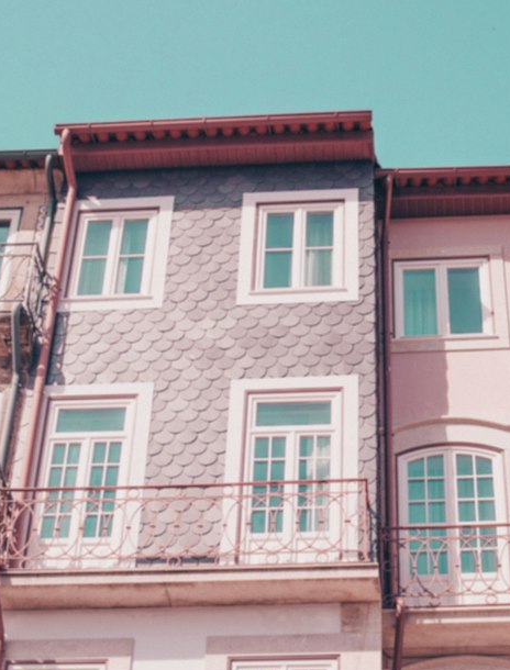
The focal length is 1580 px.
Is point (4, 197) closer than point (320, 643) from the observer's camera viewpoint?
No

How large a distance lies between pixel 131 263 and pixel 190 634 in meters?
5.87

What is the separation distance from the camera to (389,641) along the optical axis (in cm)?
1881

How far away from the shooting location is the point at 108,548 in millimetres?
19273

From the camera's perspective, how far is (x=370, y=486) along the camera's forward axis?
760 inches

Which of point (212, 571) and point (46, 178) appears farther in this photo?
point (46, 178)

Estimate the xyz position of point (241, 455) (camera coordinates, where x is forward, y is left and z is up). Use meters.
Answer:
(19.96, 0.17, -1.51)

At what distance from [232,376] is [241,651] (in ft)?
12.7

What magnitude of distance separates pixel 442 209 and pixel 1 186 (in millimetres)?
6412

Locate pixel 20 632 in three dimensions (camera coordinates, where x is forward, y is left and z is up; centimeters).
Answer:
(1879, 276, -349)

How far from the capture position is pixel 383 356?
70.1ft

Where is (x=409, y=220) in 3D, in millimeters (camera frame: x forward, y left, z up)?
(22885, -2239, 1666)

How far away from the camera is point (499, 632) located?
1858 centimetres

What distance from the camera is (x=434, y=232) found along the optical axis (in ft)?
74.7

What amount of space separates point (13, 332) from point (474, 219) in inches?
269

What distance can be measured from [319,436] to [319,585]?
242 centimetres

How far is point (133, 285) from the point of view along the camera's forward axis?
71.9 feet

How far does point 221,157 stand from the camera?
74.7 ft

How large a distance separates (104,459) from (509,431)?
525cm

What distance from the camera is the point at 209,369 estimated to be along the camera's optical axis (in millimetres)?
20727
